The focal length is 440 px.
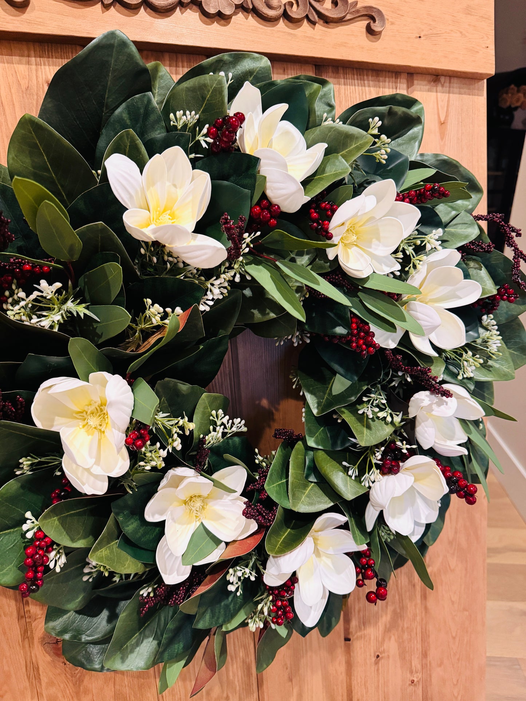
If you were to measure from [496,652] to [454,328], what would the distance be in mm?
1459

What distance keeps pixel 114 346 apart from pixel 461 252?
66cm

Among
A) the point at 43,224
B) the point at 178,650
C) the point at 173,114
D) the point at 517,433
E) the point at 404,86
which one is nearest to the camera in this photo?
the point at 43,224

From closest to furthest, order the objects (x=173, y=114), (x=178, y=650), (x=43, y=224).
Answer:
1. (x=43, y=224)
2. (x=173, y=114)
3. (x=178, y=650)

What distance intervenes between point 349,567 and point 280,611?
14cm

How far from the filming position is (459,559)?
3.56ft

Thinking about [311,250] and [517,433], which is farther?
[517,433]

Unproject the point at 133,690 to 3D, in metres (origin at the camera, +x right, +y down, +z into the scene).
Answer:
(-0.27, 0.72, 0.93)

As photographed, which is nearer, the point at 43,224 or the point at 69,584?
the point at 43,224

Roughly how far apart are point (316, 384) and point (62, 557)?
1.53ft

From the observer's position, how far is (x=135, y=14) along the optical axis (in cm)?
72

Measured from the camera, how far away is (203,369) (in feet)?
2.22

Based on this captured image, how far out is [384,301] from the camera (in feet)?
2.31

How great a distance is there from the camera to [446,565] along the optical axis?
1081 mm

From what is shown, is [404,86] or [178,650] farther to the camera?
[404,86]

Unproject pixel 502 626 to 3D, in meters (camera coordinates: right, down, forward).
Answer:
(0.89, 1.02, 1.63)

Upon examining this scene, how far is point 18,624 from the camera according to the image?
33.3 inches

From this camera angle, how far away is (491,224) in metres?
2.37

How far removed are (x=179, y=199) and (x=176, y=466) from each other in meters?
0.40

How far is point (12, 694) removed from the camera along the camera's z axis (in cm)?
87

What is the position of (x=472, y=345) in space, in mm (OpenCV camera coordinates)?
(407, -9, 858)

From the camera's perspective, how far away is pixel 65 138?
629 mm

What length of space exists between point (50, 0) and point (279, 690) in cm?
142
